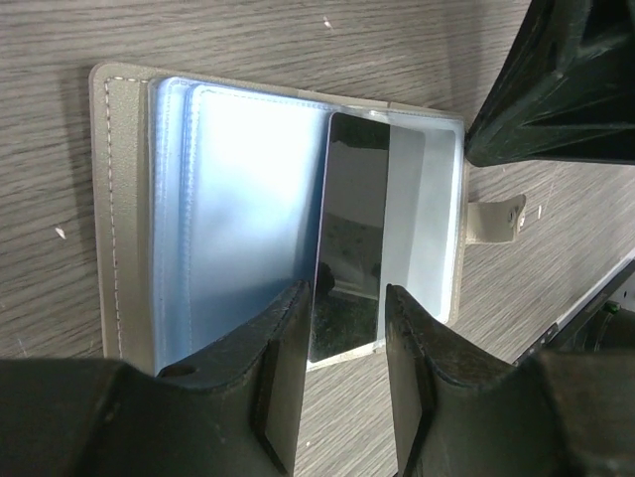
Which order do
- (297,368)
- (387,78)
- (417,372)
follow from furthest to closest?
1. (387,78)
2. (297,368)
3. (417,372)

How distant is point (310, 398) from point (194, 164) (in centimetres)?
10.4

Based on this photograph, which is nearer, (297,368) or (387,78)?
(297,368)

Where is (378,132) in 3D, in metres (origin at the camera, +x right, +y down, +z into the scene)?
(0.023, -0.039, 0.158)

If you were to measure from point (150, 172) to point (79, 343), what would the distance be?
0.165 ft

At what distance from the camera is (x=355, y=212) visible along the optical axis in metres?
0.159

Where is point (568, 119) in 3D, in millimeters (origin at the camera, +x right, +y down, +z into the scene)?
(90, -42, 146)

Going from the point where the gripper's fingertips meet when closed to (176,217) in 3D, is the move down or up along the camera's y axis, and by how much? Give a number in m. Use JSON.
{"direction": "up", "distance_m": 0.025}

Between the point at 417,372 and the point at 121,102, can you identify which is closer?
the point at 417,372

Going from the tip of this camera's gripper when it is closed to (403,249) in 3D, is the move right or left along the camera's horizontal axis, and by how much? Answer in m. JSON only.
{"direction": "right", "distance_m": 0.026}

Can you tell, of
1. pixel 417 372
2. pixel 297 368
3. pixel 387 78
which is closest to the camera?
pixel 417 372

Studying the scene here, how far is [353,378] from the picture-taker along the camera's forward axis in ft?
0.615

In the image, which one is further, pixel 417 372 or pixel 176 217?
pixel 176 217

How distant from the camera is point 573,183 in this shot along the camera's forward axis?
280 millimetres

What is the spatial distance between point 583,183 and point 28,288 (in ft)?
1.046

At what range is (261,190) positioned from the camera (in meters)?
0.138

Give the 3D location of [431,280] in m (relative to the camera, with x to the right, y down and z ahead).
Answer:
(0.053, 0.020, 0.196)

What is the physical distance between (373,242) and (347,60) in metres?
0.068

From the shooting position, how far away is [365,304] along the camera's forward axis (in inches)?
6.72

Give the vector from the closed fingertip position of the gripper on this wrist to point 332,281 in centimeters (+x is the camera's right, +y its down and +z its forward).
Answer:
(-0.4, -0.3, 1.0)

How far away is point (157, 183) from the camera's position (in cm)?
12.2

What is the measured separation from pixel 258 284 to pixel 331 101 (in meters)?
0.068

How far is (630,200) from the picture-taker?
0.351m

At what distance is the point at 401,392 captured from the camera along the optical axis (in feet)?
0.311

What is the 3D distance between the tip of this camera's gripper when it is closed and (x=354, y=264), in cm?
1.8

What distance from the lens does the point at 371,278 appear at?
170 mm

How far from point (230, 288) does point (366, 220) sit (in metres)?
0.057
